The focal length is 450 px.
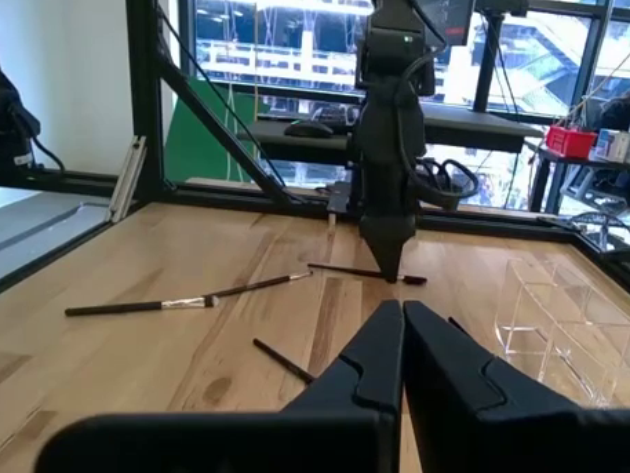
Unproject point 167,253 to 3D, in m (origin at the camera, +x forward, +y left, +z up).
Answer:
(0.588, 0.184, -0.021)

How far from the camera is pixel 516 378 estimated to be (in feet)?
0.21

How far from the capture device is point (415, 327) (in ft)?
0.28

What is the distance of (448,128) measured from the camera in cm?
112.4

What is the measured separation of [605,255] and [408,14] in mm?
453

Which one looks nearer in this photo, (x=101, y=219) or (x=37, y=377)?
(x=37, y=377)

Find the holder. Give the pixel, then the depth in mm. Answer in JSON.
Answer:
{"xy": [578, 330], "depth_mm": 460}

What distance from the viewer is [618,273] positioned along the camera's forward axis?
587mm

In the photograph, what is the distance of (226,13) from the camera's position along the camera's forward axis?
335.1 centimetres

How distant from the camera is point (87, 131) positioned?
3.30m

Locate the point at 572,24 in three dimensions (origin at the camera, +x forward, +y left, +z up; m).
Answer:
(3.041, -1.865, 1.543)

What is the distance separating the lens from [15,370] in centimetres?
36.3

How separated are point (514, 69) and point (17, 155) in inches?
130.46

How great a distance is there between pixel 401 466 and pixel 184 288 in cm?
30.6

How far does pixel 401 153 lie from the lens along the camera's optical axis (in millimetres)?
407

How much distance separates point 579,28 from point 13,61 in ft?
12.54

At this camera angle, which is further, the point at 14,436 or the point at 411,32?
the point at 411,32

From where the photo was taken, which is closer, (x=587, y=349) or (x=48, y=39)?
(x=587, y=349)
